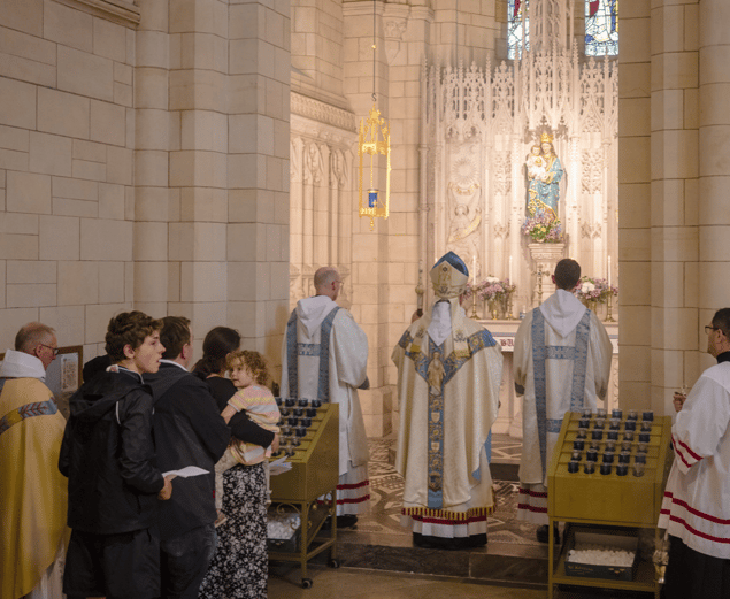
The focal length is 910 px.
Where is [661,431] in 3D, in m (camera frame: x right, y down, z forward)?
(1.65, 0.73, 5.02)

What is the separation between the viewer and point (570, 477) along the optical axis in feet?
15.5

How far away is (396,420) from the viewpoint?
11.3 meters

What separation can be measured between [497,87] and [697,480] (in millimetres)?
7950

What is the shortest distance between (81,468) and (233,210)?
3428mm

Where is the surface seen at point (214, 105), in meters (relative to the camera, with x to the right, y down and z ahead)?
(-1.10, -1.41, 6.59)

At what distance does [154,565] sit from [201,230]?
3340 millimetres

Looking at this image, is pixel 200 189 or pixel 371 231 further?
pixel 371 231

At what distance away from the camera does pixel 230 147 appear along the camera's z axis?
6719mm

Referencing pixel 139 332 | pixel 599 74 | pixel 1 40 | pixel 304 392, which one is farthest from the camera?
pixel 599 74

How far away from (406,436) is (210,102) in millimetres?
2781

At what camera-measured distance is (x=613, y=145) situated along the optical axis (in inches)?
429

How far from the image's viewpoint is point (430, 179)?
37.6 ft

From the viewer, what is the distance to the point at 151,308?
21.4 feet

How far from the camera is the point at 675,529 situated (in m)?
4.29

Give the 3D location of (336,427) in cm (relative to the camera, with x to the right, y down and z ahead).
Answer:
(-19, 83, 589)

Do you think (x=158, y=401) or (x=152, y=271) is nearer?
(x=158, y=401)

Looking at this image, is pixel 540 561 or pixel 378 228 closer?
pixel 540 561

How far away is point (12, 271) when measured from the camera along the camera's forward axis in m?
5.36

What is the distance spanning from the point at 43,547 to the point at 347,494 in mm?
2383

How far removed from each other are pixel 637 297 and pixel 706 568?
2.28m

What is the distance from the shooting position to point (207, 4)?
654cm

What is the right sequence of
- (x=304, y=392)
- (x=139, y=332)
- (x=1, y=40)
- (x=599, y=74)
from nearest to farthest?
(x=139, y=332) → (x=1, y=40) → (x=304, y=392) → (x=599, y=74)
